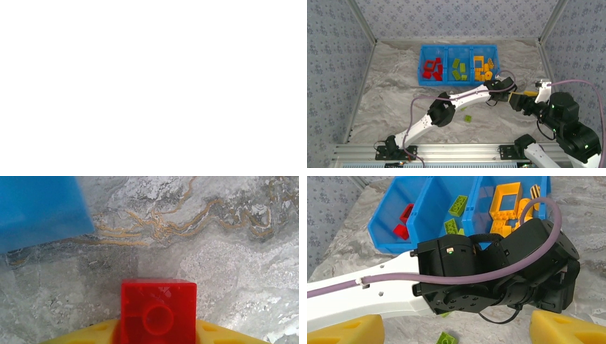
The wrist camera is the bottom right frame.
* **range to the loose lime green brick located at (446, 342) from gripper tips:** 0.37m
